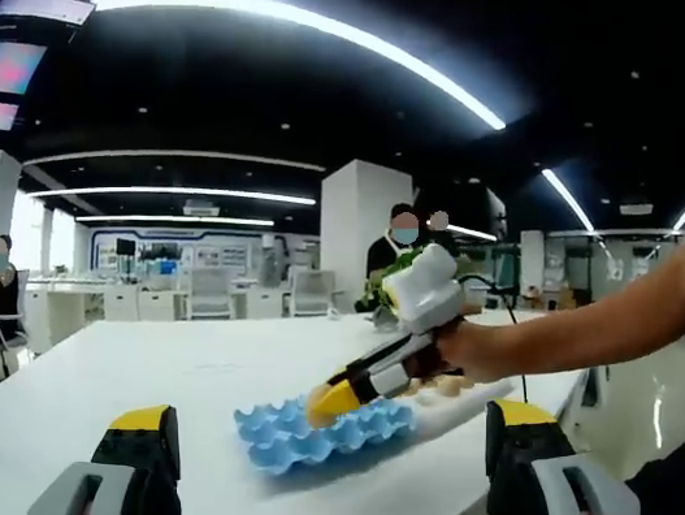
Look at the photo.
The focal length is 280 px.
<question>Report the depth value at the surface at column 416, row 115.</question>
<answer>roughly 2.84 meters</answer>
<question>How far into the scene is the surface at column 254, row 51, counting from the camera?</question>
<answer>roughly 1.82 meters</answer>
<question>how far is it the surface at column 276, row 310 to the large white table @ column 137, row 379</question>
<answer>roughly 2.45 meters</answer>
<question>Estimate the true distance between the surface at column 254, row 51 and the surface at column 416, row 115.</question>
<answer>roughly 1.90 meters</answer>
